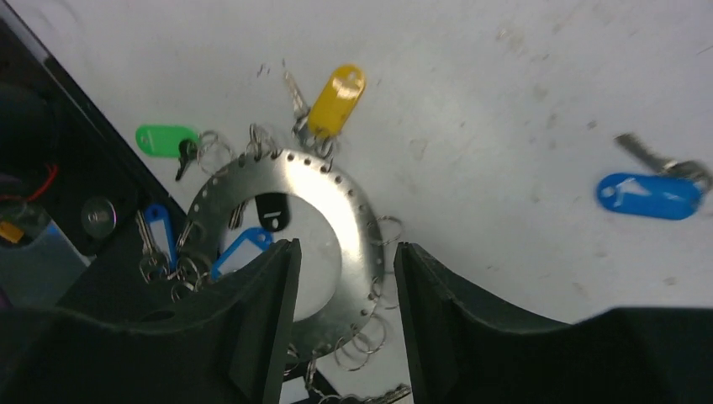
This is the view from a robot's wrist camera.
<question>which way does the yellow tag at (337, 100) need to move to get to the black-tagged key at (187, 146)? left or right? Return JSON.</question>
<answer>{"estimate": "left"}</answer>
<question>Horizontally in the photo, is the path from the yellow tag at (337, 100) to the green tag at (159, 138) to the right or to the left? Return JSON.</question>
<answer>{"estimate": "left"}</answer>
